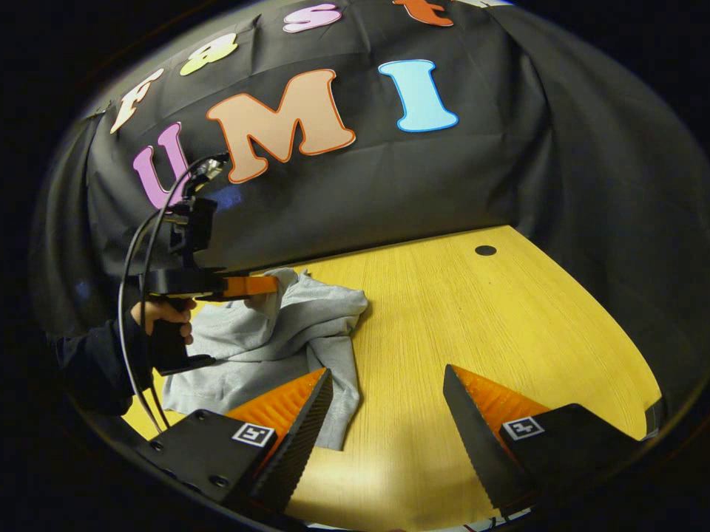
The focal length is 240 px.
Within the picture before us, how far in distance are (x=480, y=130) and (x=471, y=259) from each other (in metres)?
0.439

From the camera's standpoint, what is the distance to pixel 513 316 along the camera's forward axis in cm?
32.6

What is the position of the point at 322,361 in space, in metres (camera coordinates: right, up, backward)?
(-0.054, -0.167, -0.340)

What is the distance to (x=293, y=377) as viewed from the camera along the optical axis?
341mm

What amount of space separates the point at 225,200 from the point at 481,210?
2.573 feet

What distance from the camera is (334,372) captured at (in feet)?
1.028

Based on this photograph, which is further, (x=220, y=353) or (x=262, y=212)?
(x=262, y=212)

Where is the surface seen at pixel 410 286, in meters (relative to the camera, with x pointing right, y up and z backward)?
(0.119, -0.049, -0.497)

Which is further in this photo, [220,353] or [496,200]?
[496,200]

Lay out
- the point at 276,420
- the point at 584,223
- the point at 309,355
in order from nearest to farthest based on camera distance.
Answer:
the point at 276,420, the point at 309,355, the point at 584,223

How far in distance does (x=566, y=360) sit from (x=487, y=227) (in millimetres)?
554

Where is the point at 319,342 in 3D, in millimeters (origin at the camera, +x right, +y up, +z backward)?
(-59, -139, -365)

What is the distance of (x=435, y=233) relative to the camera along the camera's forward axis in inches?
26.86

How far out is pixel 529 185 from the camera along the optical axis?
1.899 feet

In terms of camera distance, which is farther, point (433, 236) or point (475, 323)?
point (433, 236)

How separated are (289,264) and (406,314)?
483 mm

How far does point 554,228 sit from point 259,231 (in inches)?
39.39

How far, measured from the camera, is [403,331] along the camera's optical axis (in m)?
0.384

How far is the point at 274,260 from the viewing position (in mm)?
755

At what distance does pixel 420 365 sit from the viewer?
1.009 feet

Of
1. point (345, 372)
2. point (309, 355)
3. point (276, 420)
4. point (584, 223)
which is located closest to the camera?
point (276, 420)

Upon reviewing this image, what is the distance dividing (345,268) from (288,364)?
0.353m

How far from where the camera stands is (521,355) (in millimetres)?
253
